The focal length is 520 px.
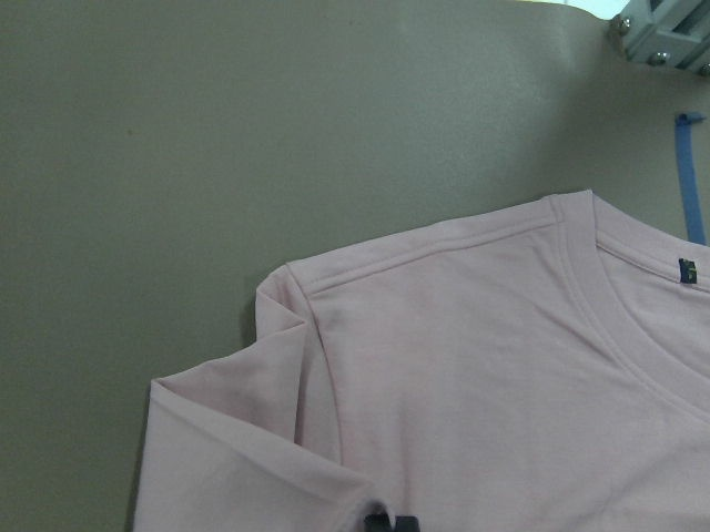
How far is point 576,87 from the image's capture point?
28.1cm

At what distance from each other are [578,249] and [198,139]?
186mm

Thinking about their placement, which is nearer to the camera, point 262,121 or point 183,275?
point 183,275

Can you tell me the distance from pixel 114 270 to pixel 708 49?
1.035 ft

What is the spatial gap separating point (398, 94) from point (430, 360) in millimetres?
134

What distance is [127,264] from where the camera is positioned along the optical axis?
211mm

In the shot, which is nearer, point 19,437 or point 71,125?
point 19,437

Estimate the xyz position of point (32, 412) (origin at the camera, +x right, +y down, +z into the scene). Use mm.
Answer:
(-118, 53, 189)

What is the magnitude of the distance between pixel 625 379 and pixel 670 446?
3.3 centimetres

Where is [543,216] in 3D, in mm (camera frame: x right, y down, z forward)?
(91, -25, 251)

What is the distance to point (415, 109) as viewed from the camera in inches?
10.20

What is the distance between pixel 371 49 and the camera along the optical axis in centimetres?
26.6

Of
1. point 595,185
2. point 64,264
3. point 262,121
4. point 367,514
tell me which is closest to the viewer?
point 367,514

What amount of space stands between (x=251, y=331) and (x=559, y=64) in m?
0.220

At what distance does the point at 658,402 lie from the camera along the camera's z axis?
9.06 inches

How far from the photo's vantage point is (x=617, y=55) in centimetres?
29.3

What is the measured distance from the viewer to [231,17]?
257mm

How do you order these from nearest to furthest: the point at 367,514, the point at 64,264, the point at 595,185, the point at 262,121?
the point at 367,514 < the point at 64,264 < the point at 262,121 < the point at 595,185

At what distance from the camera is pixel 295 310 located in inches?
8.52

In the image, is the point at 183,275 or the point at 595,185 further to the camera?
the point at 595,185

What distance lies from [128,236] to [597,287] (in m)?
0.212

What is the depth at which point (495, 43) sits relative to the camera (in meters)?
0.281

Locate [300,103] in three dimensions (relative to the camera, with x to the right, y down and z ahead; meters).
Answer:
(-0.027, -0.080, 0.249)
